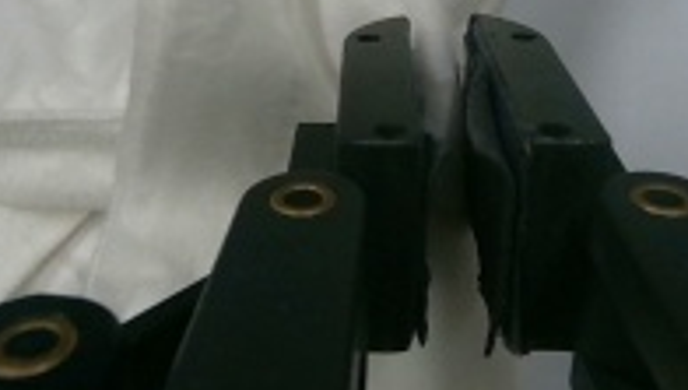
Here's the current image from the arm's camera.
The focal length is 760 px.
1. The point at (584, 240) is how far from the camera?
approximately 8.3 cm
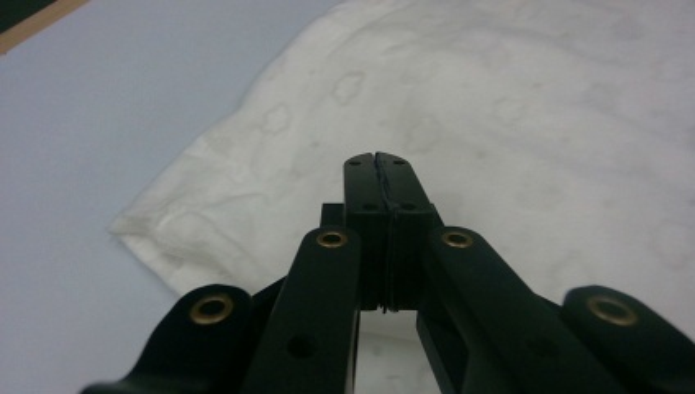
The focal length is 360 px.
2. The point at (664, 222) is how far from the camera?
approximately 11.8 cm
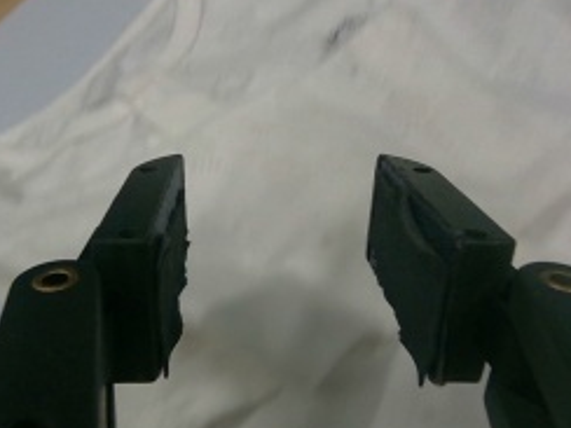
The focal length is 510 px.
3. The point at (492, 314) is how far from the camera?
approximately 7.9 cm
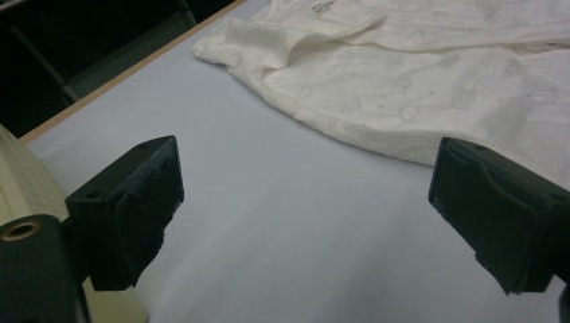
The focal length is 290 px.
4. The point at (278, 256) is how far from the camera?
approximately 15.2 cm
